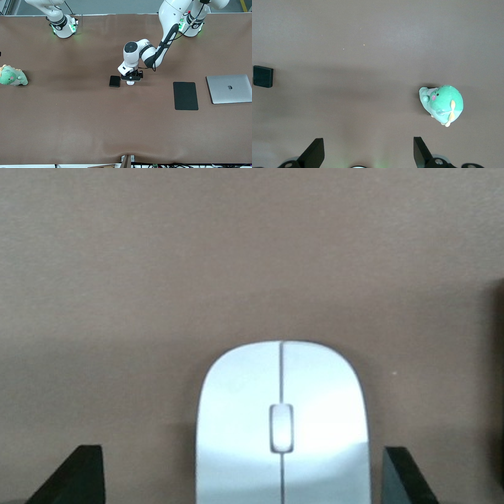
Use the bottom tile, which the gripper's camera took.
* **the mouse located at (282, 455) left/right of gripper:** Right.
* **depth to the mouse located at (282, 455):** 15 cm.
